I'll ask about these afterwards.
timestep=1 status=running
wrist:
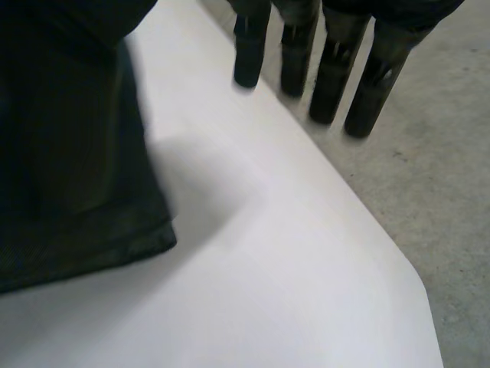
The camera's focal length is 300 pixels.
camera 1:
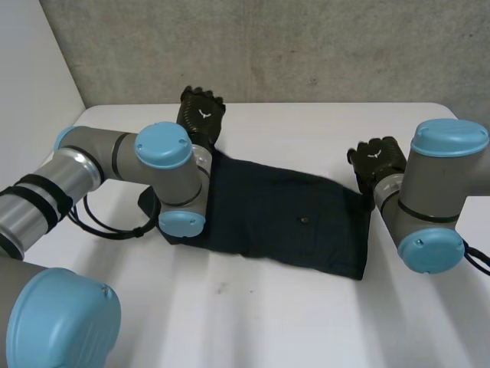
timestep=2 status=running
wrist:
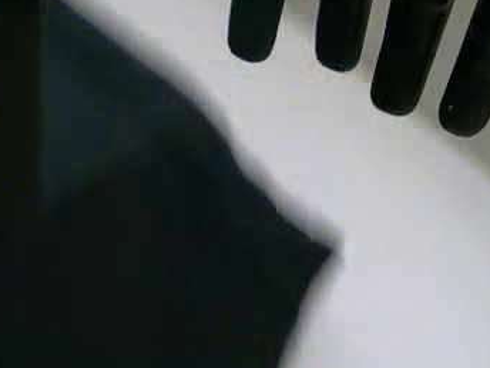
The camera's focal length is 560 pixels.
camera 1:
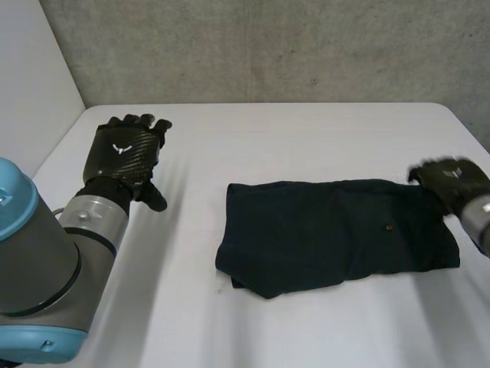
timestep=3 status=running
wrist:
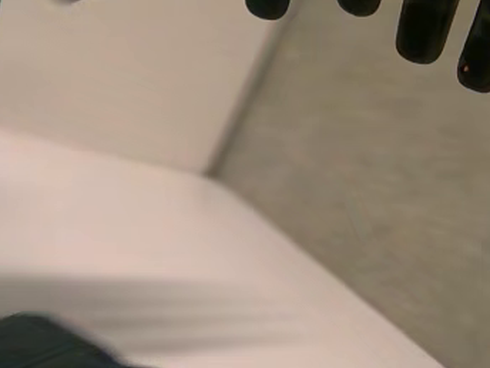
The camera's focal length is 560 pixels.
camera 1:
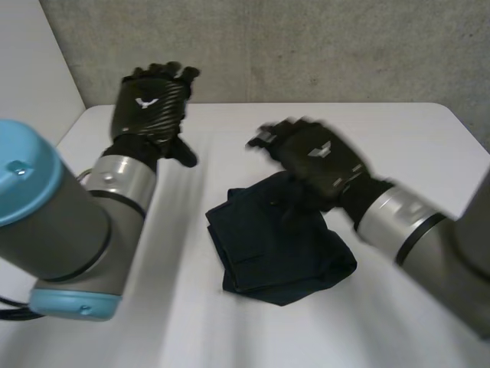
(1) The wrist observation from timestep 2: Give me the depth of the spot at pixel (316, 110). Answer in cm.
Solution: Close to 58.7 centimeters.
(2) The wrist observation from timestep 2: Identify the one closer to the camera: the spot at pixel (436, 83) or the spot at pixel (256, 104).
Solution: The spot at pixel (256, 104) is closer to the camera.
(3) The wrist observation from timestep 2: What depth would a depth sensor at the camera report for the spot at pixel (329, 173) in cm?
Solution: It's 53.1 centimeters away.
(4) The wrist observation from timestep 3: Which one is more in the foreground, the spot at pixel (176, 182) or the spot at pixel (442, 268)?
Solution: the spot at pixel (442, 268)
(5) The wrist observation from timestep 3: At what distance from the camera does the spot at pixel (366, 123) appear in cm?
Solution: The spot at pixel (366, 123) sits about 82.6 centimeters away.
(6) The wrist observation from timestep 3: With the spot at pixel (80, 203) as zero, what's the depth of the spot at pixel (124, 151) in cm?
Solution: 19.0 centimeters farther.
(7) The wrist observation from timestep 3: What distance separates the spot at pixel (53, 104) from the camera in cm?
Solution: Roughly 79.0 centimeters from the viewpoint.
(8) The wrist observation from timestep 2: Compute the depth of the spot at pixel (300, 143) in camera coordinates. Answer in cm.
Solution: I'd estimate 53.9 centimeters.
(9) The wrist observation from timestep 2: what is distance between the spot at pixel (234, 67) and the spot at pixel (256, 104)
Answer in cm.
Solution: It comes to 5.1 centimeters.
